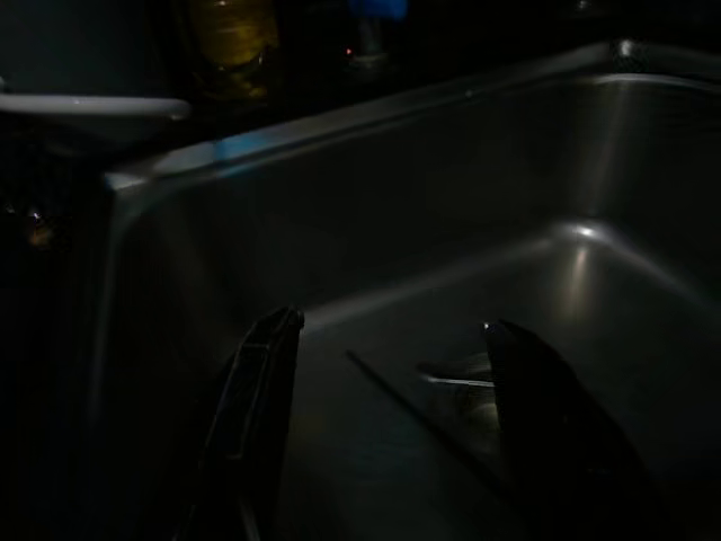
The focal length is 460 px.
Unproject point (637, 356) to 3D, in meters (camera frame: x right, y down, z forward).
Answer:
(0.252, 0.085, 0.414)

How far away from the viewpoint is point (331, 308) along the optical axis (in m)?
0.467

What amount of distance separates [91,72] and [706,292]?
553mm

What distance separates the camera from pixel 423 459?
367 mm

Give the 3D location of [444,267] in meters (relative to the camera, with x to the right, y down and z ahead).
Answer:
(0.088, 0.003, 0.491)

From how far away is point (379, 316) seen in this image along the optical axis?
1.550 ft

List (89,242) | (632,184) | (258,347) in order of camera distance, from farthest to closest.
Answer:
1. (632,184)
2. (89,242)
3. (258,347)

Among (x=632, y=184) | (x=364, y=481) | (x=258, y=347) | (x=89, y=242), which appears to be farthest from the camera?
(x=632, y=184)

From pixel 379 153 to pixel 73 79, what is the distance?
0.767 feet

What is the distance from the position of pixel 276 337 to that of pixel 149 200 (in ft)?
0.997

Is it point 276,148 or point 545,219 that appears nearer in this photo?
point 276,148

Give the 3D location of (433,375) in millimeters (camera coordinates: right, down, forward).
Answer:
(65, 103, 422)

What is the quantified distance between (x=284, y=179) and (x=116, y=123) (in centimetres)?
12.9

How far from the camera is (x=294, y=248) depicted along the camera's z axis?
41.9cm

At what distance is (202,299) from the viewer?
1.235ft

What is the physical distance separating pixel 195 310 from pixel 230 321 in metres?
0.045

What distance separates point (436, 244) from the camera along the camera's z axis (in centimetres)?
47.6

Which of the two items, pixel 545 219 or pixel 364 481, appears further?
pixel 545 219

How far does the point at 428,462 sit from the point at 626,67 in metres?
0.413

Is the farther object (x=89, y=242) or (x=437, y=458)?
(x=437, y=458)

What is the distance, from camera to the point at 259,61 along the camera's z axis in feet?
1.329

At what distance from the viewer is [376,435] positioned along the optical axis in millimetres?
385

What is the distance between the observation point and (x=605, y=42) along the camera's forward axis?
0.452 m
